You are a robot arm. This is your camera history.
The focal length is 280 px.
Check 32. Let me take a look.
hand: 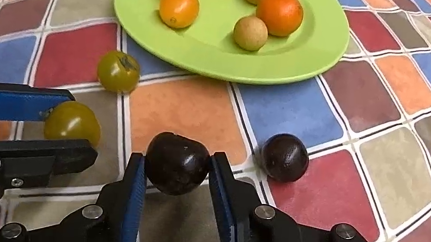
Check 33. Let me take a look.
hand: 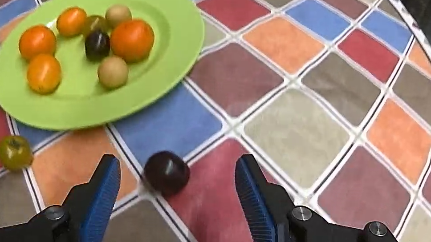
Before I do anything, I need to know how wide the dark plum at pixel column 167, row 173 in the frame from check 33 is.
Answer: 3 centimeters.
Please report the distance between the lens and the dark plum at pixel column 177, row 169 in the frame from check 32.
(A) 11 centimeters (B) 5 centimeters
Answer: (A)
